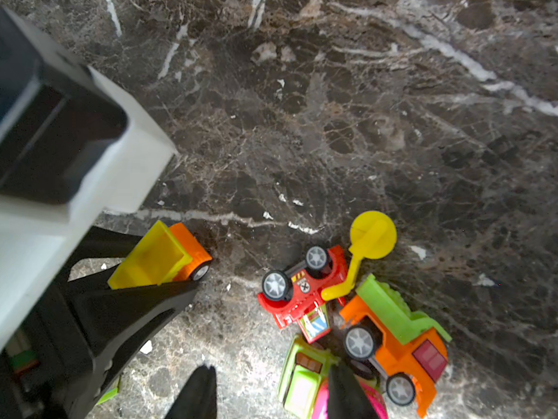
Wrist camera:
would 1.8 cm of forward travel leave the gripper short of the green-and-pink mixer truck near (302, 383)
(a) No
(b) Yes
b
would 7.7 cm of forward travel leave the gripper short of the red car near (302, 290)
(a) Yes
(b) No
b
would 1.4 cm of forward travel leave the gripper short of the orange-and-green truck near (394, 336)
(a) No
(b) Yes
b
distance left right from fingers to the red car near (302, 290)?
0.6 in to the right
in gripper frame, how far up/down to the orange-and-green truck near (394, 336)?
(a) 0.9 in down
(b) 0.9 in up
a
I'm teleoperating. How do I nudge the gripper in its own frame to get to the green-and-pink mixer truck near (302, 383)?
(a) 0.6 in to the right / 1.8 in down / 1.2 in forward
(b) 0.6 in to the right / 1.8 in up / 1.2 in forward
a
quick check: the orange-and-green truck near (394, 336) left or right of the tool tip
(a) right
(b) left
a
